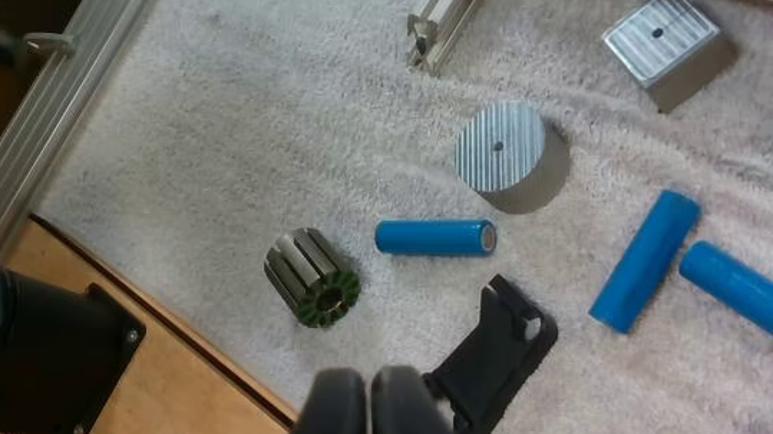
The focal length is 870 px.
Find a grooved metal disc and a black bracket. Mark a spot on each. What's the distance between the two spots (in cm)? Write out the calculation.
Grooved metal disc: at (512, 156), depth ≈ 42.4 cm
Black bracket: at (488, 368), depth ≈ 40.5 cm
Gap in the image plane ≈ 10.0 cm
Depth gap = 42.4 − 40.5 = 1.9 cm
Distance = √(gap in the image plane² + depth gap²) = √(10.0² + 1.9²) = 10.2 cm
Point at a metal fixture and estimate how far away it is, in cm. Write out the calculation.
Pixel: (673, 49)
Opposite edges: (639, 8), (703, 85)
Apparent size = √((703 − 639)² + (85 − 8)²) = 100 px
Physical size ≈ 4.6 cm
Depth = focal length × physical size / apparent size = 870 × 4.6 / 100 = 40.0 cm
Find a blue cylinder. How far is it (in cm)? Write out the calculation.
Pixel: (707, 267)
Opposite edges: (722, 302), (746, 265)
Apparent size = √((746 − 722)² + (302 − 265)²) = 44 px
Physical size ≈ 1.8 cm
Depth = focal length × physical size / apparent size = 870 × 1.8 / 44 = 35.6 cm
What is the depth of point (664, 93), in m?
0.40
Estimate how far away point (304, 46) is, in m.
0.60
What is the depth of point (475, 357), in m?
0.41
